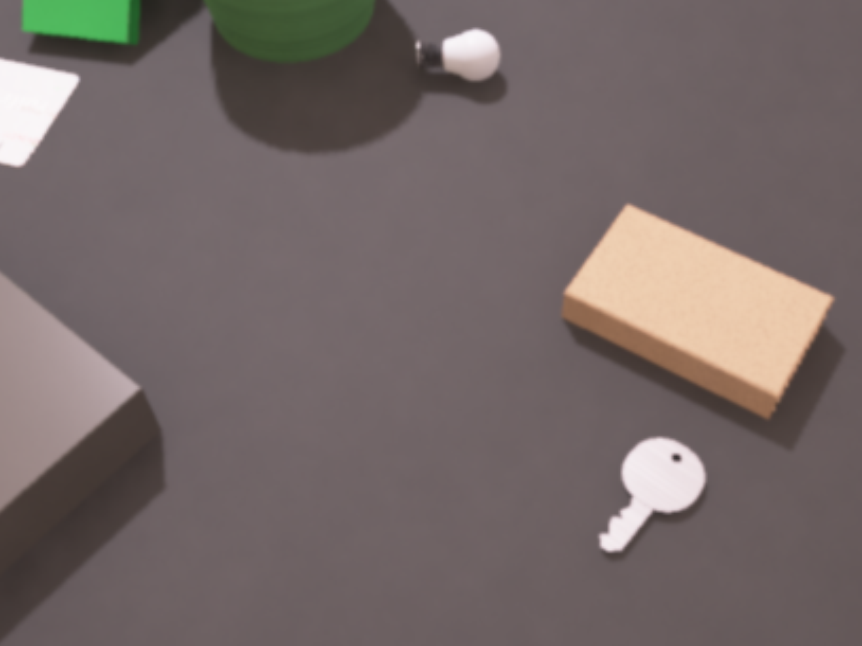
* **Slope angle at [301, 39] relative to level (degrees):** 81
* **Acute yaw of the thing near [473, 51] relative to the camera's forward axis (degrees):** 84
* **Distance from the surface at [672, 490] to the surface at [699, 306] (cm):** 6.9
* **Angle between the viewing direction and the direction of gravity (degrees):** 35
